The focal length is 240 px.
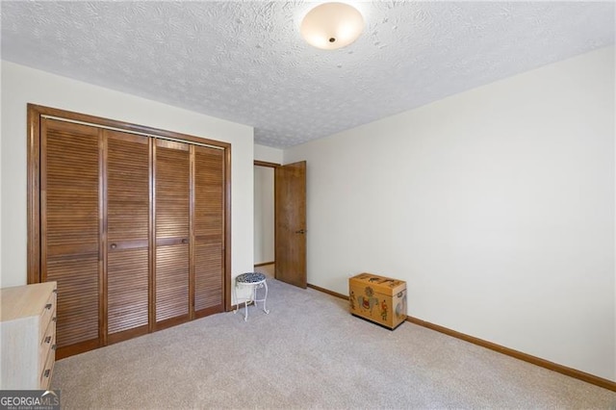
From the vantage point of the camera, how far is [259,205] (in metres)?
5.61

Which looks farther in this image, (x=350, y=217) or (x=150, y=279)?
(x=350, y=217)

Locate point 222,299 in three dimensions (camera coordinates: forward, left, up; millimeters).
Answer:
(3033, 1066, -1186)

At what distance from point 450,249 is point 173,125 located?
10.6 feet

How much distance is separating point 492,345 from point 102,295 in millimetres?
3604

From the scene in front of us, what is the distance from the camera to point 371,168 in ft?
10.5

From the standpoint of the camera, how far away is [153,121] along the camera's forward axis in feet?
8.31

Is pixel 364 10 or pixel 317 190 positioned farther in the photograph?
pixel 317 190

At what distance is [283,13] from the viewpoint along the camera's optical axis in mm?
1381

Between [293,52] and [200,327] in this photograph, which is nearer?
[293,52]

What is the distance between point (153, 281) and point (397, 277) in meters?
2.72

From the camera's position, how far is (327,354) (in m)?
2.15

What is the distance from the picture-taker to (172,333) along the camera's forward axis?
2.51 m

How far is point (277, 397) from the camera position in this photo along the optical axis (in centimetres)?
166

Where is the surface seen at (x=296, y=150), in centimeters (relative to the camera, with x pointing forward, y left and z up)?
(432, 20, 97)

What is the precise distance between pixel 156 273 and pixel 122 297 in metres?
0.33

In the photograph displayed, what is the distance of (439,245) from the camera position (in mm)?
2576

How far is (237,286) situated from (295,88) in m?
2.45

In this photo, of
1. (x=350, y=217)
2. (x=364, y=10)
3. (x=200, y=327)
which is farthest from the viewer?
(x=350, y=217)

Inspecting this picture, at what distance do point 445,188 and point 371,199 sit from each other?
909 mm

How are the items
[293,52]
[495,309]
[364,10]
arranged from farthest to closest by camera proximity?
1. [495,309]
2. [293,52]
3. [364,10]

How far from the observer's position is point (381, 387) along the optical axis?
176 cm

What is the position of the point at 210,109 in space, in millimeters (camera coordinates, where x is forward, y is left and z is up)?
(2727, 1099, 1077)
